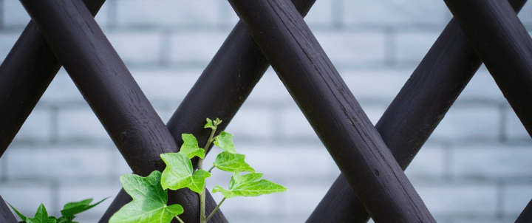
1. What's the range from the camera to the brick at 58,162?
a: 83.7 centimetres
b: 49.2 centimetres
a
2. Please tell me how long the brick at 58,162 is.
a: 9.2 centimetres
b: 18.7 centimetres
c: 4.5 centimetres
b
